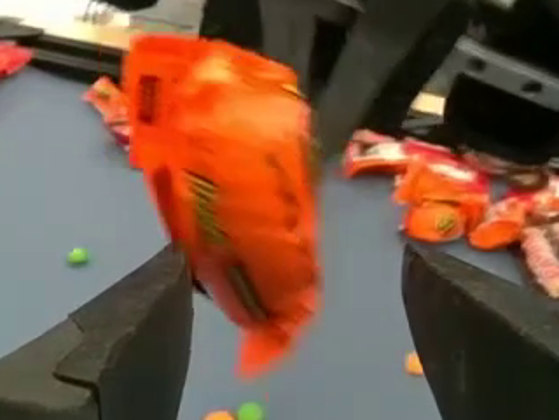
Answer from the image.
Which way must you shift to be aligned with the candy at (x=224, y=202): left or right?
left
